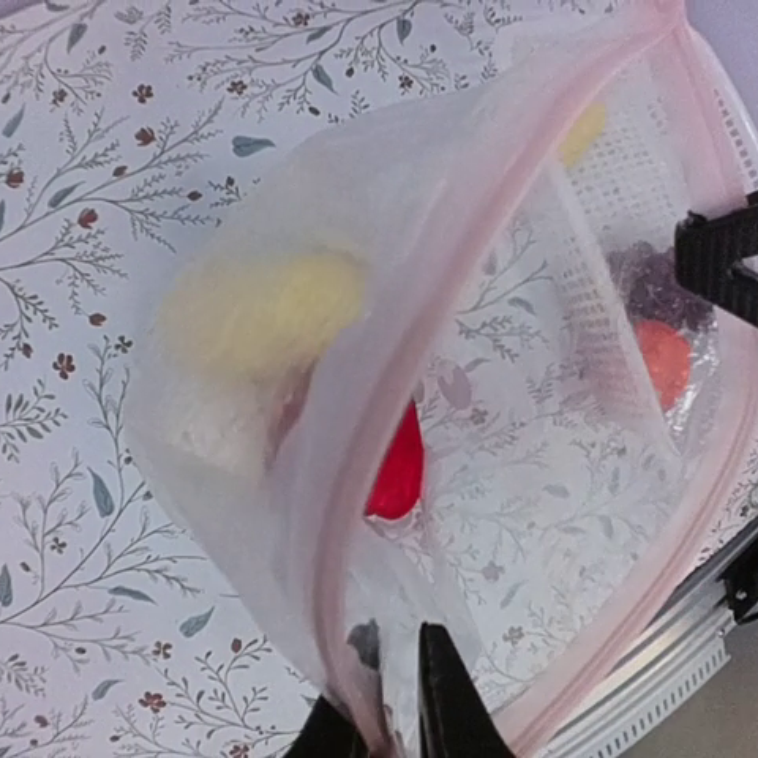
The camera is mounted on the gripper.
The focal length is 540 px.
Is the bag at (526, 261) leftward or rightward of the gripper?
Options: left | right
right
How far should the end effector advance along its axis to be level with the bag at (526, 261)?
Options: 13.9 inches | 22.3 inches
13.9 inches
